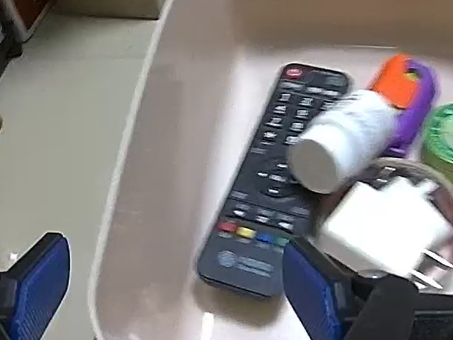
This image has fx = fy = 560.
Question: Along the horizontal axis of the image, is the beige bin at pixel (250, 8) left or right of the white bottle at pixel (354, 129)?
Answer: left

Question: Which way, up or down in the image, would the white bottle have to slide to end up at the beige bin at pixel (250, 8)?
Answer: up

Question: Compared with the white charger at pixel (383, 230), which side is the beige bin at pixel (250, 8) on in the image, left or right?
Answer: left

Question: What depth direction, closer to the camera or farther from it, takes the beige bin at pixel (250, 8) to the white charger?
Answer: closer

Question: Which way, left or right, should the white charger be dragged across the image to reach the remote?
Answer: left

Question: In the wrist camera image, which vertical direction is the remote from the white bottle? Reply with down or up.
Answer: down

